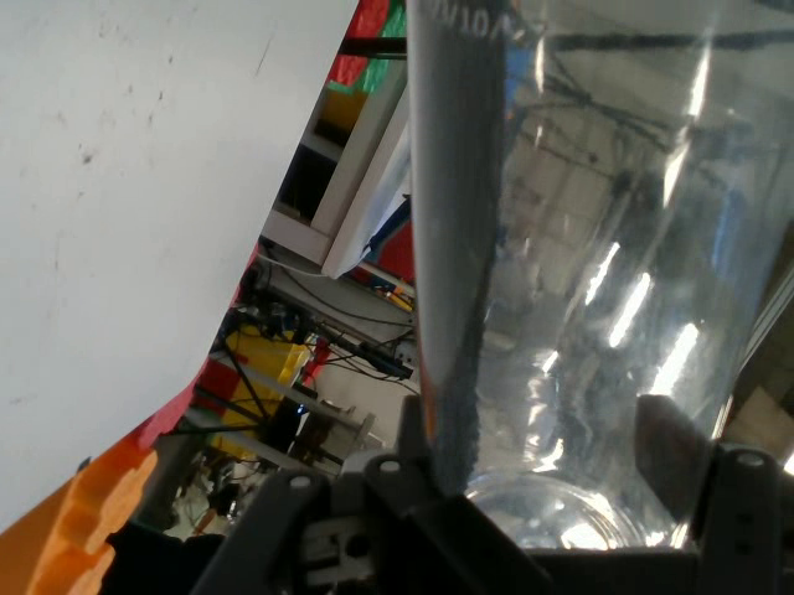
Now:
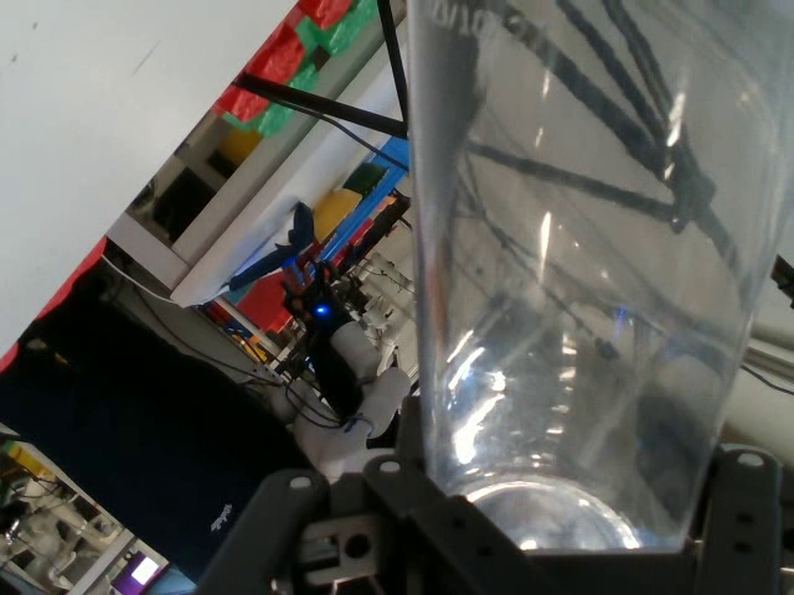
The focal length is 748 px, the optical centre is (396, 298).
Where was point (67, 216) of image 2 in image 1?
[229, 224]
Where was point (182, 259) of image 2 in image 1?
[323, 233]
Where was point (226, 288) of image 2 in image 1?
[368, 249]
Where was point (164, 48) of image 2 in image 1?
[277, 42]
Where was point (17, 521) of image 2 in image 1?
[234, 502]
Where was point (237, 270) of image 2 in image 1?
[374, 230]
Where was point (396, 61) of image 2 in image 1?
out of view
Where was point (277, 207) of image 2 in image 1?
[397, 160]
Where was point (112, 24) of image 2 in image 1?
[231, 34]
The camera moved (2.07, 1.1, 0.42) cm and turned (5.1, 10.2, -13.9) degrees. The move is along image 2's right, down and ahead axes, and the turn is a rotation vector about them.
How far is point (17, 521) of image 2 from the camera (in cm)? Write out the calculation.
Same point in image 1: (234, 502)
Lens distortion: small
Corrected for the turn = (234, 502) rotated by (-5.1, -10.2, 13.9) degrees = (24, 524)
Parallax in x = 24 - 17 = 7 px, too small to triangulate
Estimated depth ≈ 340.4 cm
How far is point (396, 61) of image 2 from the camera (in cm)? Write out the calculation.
Same point in image 1: out of view, so can't triangulate
Estimated depth ≈ 84.2 cm
